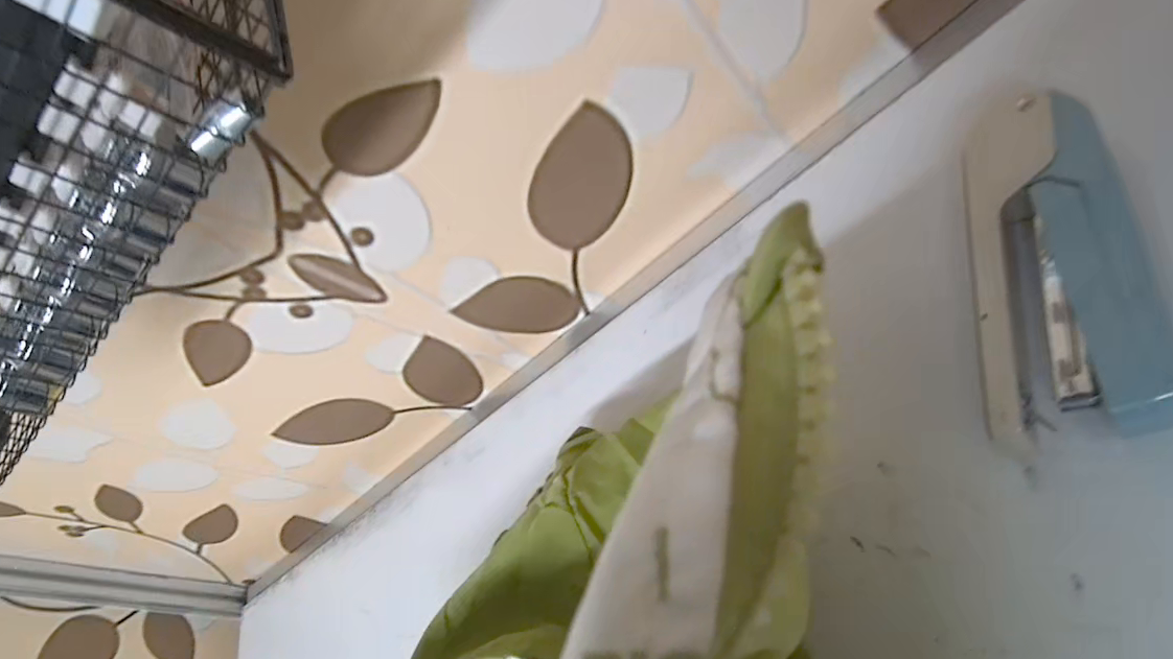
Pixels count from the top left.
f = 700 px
In the real world, how long is the blue-grey stapler? A rough figure will do. -> Measured along its longest side, the blue-grey stapler is about 5 inches.
